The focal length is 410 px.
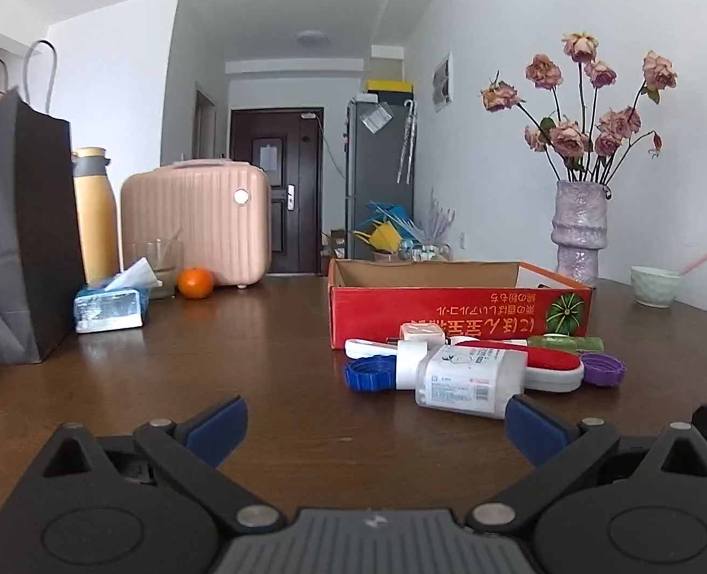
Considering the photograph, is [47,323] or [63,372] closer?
[63,372]

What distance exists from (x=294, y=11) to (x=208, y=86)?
48.14 inches

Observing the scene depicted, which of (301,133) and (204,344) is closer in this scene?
(204,344)

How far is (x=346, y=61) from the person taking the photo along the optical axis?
166.08 inches

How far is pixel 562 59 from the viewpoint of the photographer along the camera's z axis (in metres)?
1.060

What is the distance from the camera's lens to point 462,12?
6.261 ft

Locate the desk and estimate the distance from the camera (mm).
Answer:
(250,370), 379 mm

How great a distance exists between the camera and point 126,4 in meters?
2.249

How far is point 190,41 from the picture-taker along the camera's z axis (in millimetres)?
2812

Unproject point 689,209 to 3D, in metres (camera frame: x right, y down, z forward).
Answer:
(0.714, -0.176, 0.633)

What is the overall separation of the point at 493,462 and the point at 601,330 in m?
0.374

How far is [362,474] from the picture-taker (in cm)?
22.6

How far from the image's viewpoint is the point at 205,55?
3.348 metres

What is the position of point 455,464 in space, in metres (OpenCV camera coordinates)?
(0.064, 0.112, 0.233)

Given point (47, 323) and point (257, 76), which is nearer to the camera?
point (47, 323)

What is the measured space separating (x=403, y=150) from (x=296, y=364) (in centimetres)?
307.3

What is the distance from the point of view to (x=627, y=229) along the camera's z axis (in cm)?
85.6

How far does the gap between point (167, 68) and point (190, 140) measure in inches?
34.52
